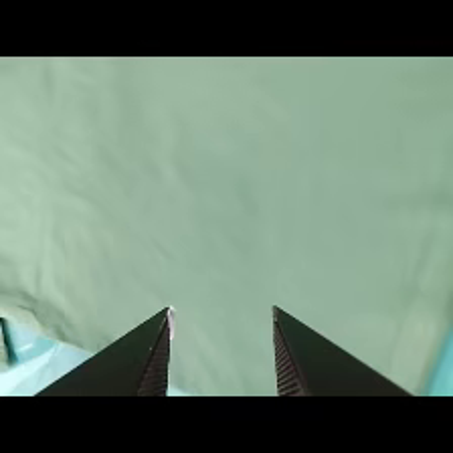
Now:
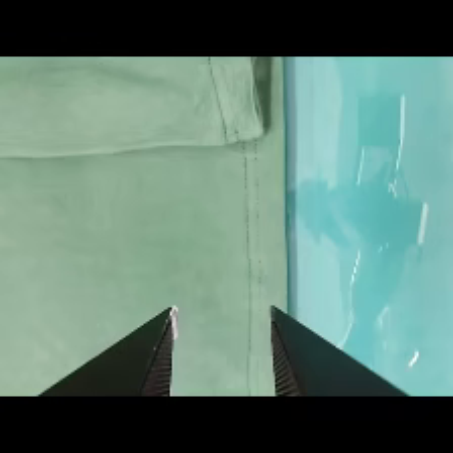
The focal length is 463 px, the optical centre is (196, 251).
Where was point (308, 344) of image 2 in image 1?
on the gripper
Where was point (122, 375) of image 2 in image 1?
on the gripper
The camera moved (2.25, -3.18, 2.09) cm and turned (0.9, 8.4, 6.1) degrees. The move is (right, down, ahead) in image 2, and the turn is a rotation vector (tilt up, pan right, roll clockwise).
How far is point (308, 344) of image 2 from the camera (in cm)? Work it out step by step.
In image 1: it moves with the camera, so can't triangulate
Depth ≈ 12.9 cm
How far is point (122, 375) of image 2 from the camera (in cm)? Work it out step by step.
In image 1: it moves with the camera, so can't triangulate
Depth ≈ 11.4 cm
